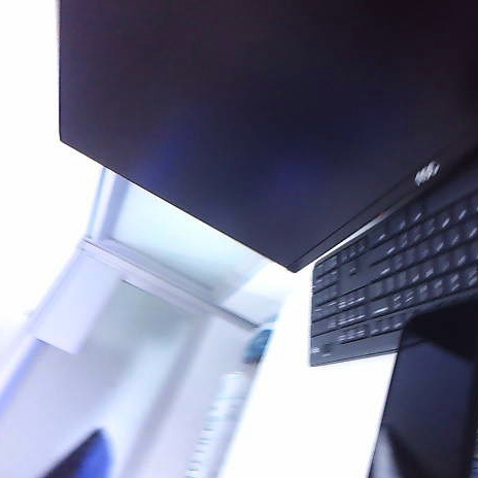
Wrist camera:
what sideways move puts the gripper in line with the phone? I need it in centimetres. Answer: It's 8.6 centimetres to the right.
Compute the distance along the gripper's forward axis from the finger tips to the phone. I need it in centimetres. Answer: 11.6 centimetres.
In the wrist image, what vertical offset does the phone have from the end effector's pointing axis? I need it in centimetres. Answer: Move 15.4 centimetres down.
